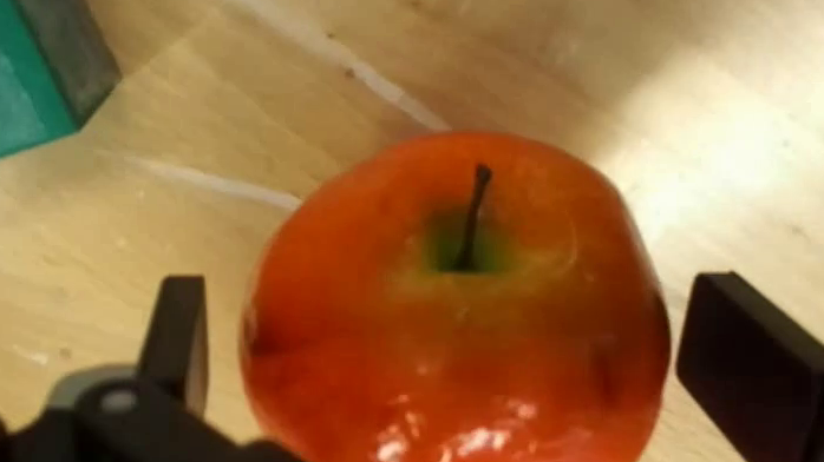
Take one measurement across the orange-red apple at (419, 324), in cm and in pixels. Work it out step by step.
Real span ≈ 7.1 cm
Edges: (242, 340), (663, 304)
Span in pixels = √((663 − 242)² + (340 − 304)²) = 423 px
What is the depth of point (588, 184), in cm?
14.6
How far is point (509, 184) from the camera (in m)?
0.145
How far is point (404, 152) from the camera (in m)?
0.156
